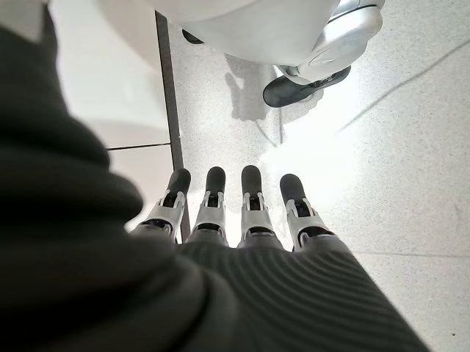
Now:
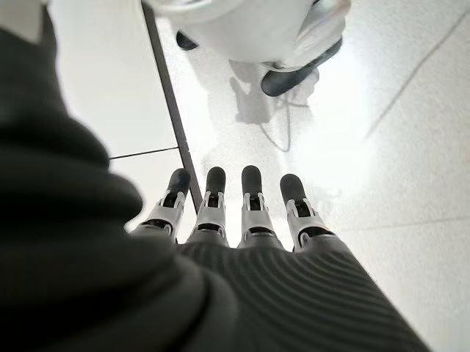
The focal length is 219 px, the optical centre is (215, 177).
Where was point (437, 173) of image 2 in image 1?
[414, 210]
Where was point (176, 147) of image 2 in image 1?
[168, 142]
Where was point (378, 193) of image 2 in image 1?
[357, 219]
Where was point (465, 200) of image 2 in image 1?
[435, 239]
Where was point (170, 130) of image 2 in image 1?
[163, 125]
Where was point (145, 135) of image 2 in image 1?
[138, 128]
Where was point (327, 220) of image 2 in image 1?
hidden
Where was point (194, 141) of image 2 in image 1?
[188, 139]
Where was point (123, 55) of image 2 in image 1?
[126, 40]
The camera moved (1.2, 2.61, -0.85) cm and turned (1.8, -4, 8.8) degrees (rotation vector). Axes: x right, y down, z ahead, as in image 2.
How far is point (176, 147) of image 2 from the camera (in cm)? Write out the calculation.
In image 1: (168, 142)
Lens distortion: small
With the camera's turn undone = (168, 142) rotated by (-1.8, 4, -8.8) degrees = (180, 156)
Disparity in y = 156 − 147 = 9 px, too small to triangulate
Depth by eye ≈ 54.2 cm
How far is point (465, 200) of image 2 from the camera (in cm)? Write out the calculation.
In image 1: (435, 239)
Lens distortion: too large to triangulate
Depth by eye ≈ 44.9 cm
